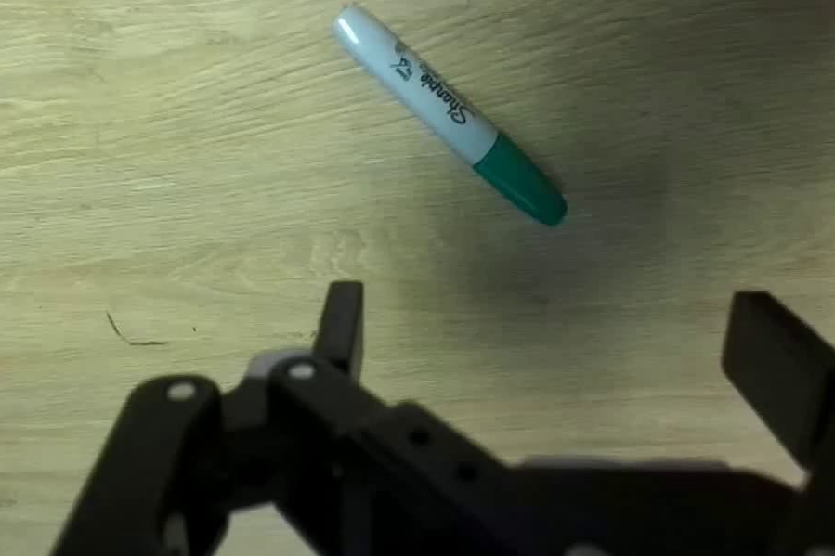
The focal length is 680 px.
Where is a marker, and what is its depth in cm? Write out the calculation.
Location: (450, 115)
Opposite edges: (338, 15), (563, 219)
Size in the image = √((563 - 338)² + (219 - 15)²) = 304 px
Actual size ≈ 14.2 cm
Depth = focal length · actual size / size in the image = 680 · 14.2 / 304 = 31.8 cm
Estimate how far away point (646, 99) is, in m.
0.301
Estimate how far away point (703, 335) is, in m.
0.374
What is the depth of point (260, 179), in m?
0.343
